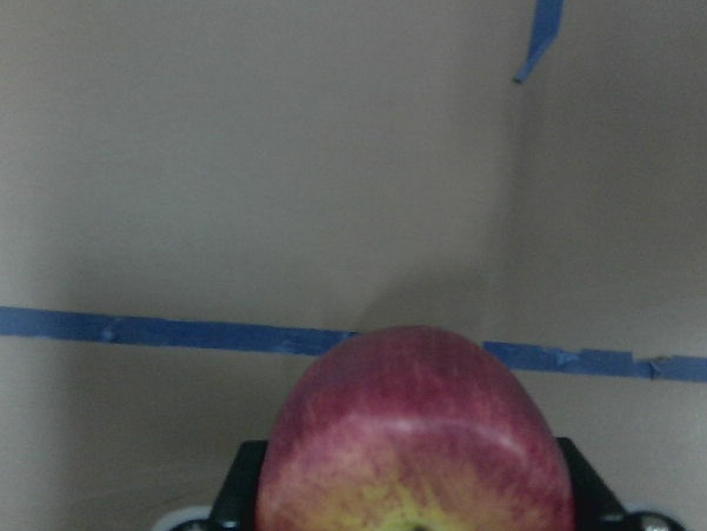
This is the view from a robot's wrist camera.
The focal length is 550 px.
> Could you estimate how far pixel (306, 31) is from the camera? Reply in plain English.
In camera coordinates, pixel (306, 31) has a depth of 0.18 m.
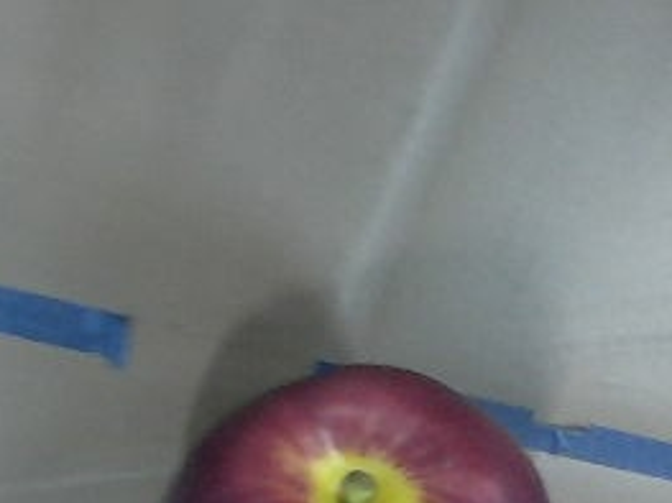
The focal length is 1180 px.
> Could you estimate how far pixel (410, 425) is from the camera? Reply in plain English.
In camera coordinates, pixel (410, 425) has a depth of 0.22 m.
